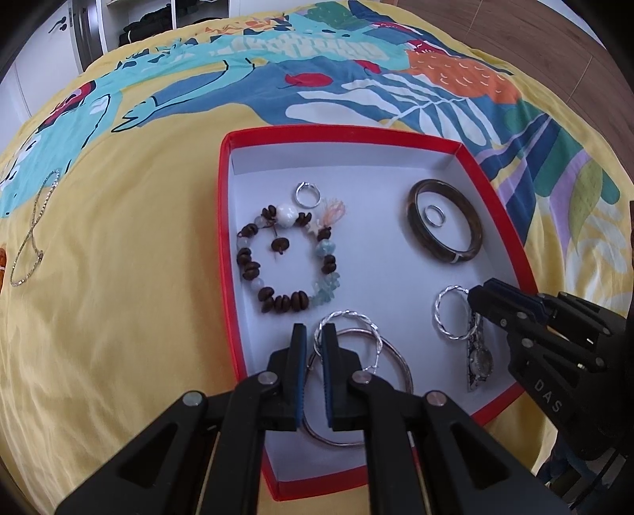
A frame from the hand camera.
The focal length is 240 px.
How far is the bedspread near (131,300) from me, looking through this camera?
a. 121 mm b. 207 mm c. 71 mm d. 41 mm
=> a
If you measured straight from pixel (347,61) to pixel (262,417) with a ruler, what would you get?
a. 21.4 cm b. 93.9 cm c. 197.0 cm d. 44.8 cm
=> d
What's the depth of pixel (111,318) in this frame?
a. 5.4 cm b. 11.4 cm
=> b
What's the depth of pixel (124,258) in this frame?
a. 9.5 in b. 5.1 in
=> b
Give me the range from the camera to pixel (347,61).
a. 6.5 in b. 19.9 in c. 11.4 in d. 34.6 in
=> c
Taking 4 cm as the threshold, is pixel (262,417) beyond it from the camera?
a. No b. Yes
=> b
